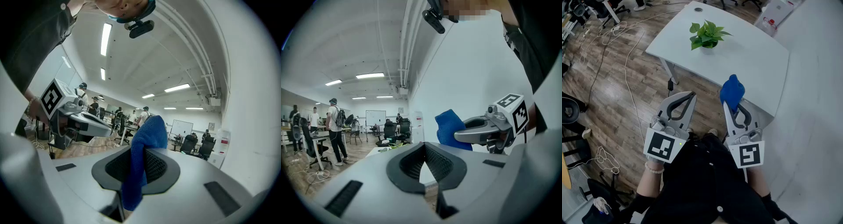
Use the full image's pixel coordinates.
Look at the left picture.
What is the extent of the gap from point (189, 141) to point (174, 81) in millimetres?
2944

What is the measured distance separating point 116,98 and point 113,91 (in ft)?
1.98

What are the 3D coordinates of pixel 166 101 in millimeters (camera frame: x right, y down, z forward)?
(2298, -878, 5424)

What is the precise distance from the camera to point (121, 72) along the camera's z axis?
3.77 metres

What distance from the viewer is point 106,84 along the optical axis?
14.739ft

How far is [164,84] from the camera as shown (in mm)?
3654

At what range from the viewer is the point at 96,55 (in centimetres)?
248.1

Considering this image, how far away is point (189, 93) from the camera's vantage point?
3.36m

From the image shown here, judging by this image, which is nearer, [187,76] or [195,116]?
[187,76]

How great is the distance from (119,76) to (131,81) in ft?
2.86

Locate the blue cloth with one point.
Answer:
[141, 162]

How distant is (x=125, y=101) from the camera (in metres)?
5.16

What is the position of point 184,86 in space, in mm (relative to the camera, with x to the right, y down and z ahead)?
(1713, -973, 2196)

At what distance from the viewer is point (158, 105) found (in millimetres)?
6314

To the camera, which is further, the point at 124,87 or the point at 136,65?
the point at 124,87

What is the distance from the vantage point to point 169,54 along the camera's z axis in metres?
1.93

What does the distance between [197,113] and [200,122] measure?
734 mm

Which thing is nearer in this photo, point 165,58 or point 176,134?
point 165,58
